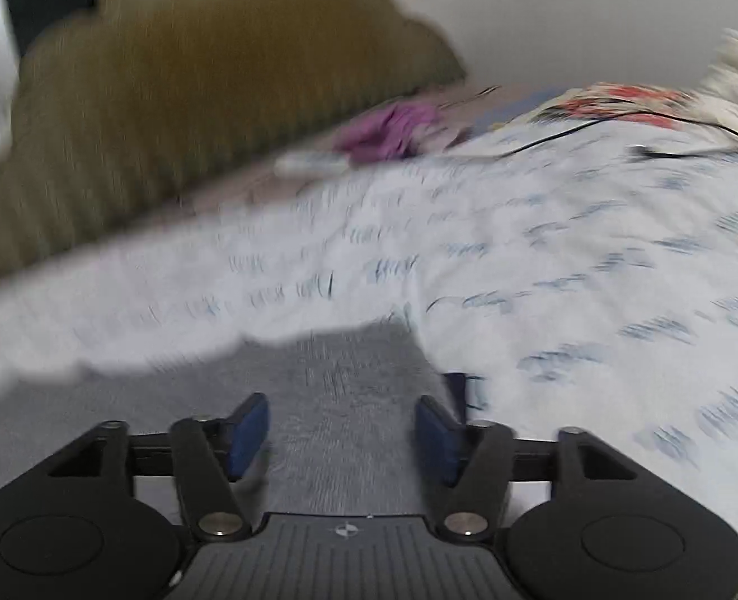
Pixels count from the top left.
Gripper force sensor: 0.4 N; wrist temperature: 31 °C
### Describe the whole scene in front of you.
Your open gripper is over a piece of grey fabric lying on a white sheet with blue markings, which looks like bedding. Behind it are a large olive-brown cushion-like shape, some purple cloth, a dark cable and a patterned fabric with red on it. The picture is blurry, as if the camera was moving.

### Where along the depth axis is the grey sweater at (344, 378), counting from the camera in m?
0.216

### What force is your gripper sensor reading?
0.4 N

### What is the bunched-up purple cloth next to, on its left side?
A small whitish object

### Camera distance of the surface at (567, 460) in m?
0.072

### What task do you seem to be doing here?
Handling or picking up cloth

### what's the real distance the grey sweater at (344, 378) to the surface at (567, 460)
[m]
0.153

